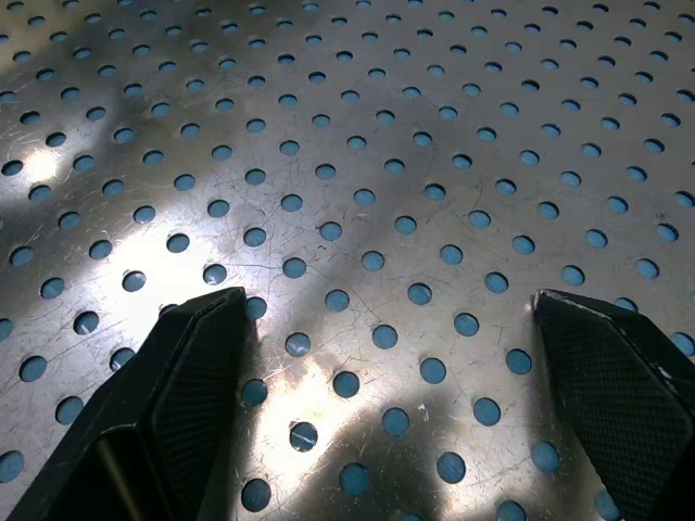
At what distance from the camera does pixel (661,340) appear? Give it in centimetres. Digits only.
7.0
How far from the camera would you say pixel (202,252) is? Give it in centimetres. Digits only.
11.4
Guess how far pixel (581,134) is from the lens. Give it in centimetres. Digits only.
13.6
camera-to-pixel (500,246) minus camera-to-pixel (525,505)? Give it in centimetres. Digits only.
2.7
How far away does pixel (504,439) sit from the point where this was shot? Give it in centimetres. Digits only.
9.4
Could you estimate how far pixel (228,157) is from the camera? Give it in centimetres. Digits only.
12.9
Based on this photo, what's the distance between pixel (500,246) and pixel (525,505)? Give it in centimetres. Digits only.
6.1
